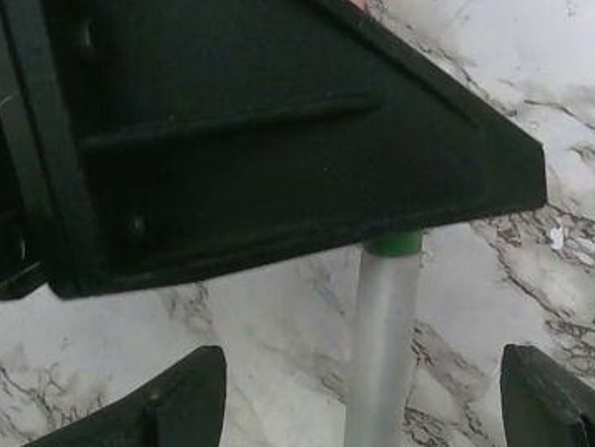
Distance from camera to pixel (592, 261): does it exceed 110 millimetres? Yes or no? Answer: yes
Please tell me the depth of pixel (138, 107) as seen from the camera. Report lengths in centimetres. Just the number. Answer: 11.4
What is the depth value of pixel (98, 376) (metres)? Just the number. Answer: 0.286
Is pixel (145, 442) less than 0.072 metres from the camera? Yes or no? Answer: no
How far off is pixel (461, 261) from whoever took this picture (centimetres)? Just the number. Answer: 25.4
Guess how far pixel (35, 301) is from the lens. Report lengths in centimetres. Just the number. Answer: 29.9
